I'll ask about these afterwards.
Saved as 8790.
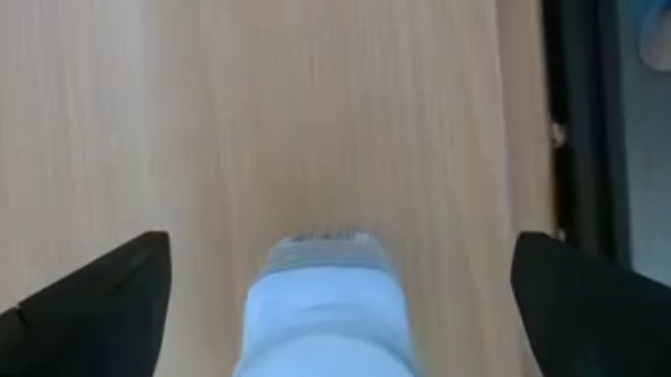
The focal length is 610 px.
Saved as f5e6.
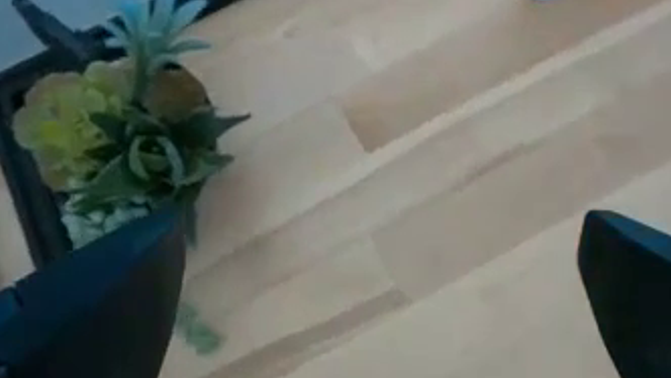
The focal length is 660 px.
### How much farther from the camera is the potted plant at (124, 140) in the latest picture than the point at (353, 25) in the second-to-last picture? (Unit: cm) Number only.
13.5

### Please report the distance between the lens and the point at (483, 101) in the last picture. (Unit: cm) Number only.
42.7

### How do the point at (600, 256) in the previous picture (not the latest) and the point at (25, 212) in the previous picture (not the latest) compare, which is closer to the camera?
point at (25, 212) in the previous picture (not the latest)

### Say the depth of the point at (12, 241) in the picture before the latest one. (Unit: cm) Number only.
19.8

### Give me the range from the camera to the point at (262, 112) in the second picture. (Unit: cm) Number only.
43.5

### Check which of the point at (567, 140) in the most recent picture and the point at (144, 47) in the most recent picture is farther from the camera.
point at (567, 140) in the most recent picture

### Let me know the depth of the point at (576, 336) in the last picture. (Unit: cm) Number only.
38.0

